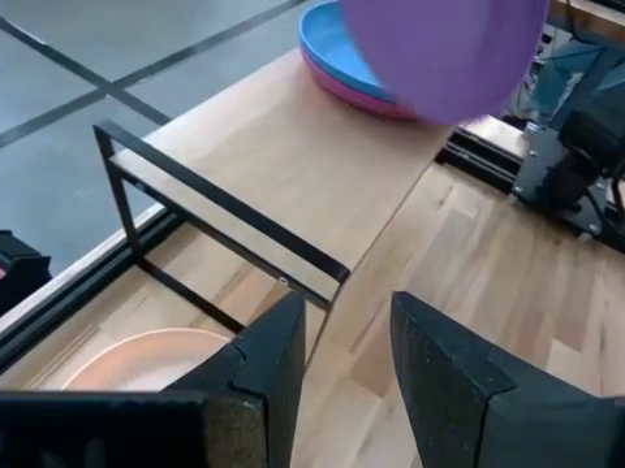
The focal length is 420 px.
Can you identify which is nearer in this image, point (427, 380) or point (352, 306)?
point (427, 380)

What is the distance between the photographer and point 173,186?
0.308m

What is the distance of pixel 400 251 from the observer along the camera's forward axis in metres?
0.505

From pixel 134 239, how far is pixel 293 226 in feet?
0.627

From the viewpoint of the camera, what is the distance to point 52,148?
66.47 inches

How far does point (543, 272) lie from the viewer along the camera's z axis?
52.4cm

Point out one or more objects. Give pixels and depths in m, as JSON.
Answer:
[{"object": "magenta plate", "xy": [345, 89], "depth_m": 0.386}]

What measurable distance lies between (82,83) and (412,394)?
232.4 centimetres

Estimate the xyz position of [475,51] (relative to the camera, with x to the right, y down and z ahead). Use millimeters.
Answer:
(108, -121, 277)

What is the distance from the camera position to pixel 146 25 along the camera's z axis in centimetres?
243.7

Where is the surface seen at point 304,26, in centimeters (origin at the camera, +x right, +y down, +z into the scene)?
(-0.9, -21.2, 43.0)

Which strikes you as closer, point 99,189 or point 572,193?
point 572,193

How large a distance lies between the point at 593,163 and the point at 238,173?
1.495ft

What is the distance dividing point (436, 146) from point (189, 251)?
274 mm

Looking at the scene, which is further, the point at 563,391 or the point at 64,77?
the point at 64,77

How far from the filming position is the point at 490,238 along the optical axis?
1.795 ft

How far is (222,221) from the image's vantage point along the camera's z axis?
0.969 feet

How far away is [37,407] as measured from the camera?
0.035 meters
